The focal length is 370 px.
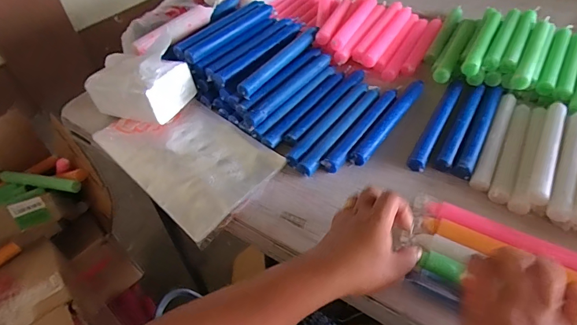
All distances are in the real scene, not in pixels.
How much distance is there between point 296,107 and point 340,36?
0.546ft

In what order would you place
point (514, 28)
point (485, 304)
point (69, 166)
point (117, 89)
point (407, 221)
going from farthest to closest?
point (69, 166) → point (514, 28) → point (117, 89) → point (407, 221) → point (485, 304)

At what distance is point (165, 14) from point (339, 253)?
0.567 meters

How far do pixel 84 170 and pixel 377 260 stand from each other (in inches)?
23.85

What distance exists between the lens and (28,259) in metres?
0.622

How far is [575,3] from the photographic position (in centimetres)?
80.4

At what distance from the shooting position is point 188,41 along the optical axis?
584mm

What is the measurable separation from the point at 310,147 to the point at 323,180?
4.8 centimetres

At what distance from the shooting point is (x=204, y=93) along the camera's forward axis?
58.4 cm

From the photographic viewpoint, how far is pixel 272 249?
0.433 m

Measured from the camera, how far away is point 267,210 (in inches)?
17.85

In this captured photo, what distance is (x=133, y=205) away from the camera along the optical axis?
1.326 m

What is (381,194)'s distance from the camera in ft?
1.239

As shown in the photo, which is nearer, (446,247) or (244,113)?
(446,247)

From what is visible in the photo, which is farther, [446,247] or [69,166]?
[69,166]

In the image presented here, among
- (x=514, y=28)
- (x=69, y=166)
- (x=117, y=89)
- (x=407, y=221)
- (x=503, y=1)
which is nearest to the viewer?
(x=407, y=221)

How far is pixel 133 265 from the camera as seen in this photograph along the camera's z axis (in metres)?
0.828

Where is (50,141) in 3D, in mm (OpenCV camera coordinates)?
(-511, -44, 795)

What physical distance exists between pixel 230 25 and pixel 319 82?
18.5 cm

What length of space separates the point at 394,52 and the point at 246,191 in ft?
1.206

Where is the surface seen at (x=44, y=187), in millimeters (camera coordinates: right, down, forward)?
(-481, 49, 731)

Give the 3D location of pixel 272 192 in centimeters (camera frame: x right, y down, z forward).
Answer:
(-2.1, 3.8, 46.7)

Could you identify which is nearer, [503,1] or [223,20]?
[223,20]
